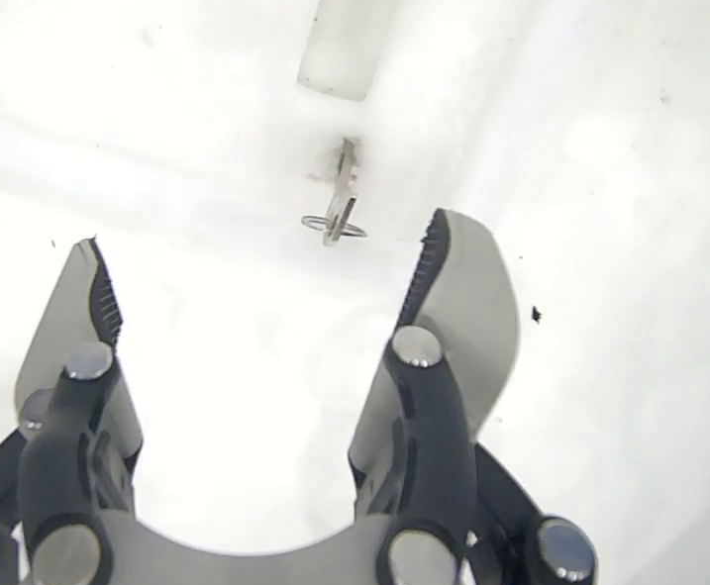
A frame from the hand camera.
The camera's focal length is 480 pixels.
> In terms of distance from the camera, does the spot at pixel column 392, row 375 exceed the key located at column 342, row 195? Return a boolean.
False
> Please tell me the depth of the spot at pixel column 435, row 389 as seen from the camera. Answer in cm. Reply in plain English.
Looking through the camera, the spot at pixel column 435, row 389 is about 8.5 centimetres away.
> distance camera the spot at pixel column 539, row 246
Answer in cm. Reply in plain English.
Along the camera's viewing axis, the spot at pixel column 539, row 246 is 20.2 centimetres out.
